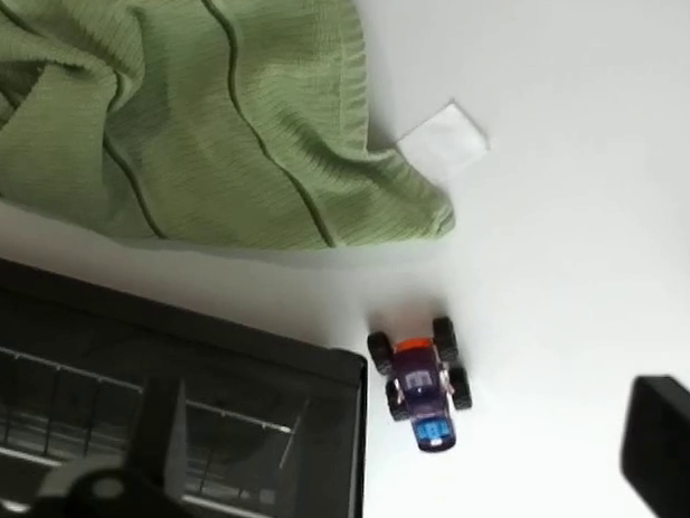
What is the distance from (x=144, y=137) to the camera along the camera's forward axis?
1.480 ft

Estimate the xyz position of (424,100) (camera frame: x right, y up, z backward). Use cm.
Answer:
(4.2, 8.6, -46.0)

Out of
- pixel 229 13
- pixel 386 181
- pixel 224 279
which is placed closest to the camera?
pixel 229 13

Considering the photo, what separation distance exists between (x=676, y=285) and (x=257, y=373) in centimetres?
25.6

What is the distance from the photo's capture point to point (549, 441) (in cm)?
57.9

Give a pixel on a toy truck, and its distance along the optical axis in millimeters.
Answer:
(421, 386), 497 millimeters

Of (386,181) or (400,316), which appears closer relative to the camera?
(386,181)

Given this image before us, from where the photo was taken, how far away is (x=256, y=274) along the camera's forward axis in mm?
514

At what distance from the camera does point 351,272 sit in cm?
51.3

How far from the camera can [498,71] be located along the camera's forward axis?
0.45 meters

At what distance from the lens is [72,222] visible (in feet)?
1.63

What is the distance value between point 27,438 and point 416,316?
0.819 feet

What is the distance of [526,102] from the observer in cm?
46.1

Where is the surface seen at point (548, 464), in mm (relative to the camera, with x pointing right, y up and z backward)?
(142, -146, -590)

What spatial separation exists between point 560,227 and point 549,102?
0.08 m

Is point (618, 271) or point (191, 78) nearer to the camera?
point (191, 78)

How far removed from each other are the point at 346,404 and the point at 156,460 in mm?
359

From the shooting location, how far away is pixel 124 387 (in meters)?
0.44
